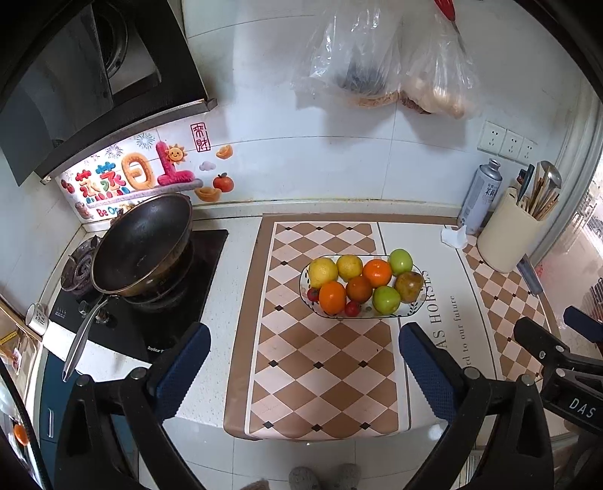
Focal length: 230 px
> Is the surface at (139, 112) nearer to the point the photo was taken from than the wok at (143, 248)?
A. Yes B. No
A.
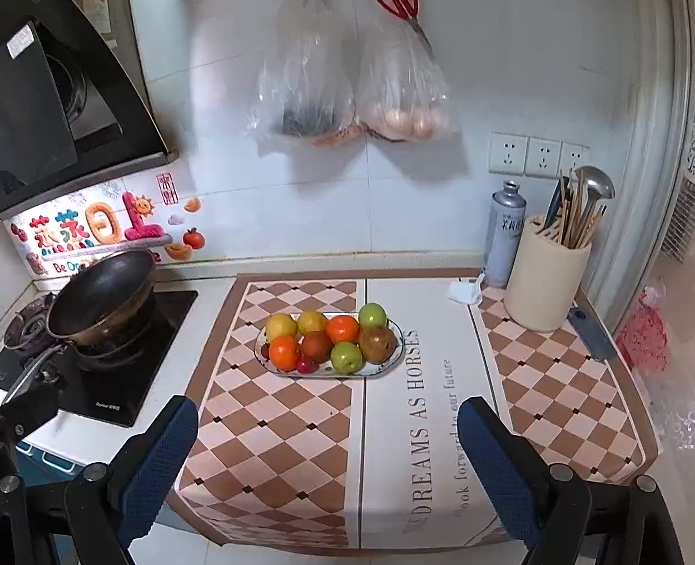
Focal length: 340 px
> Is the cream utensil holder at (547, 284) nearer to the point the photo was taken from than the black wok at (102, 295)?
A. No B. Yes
B.
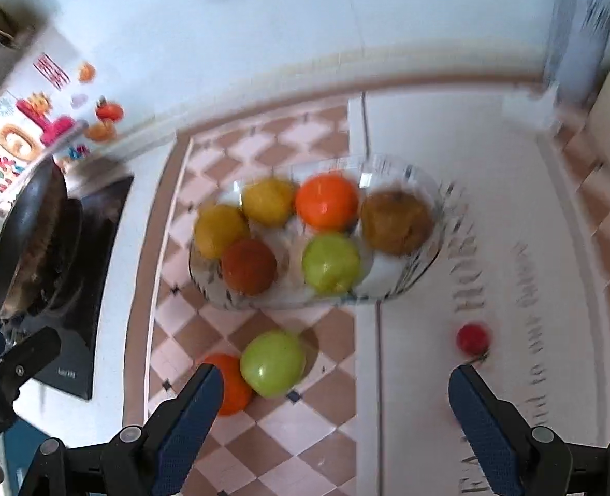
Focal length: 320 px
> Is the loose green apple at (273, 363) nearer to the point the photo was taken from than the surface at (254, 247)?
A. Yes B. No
A.
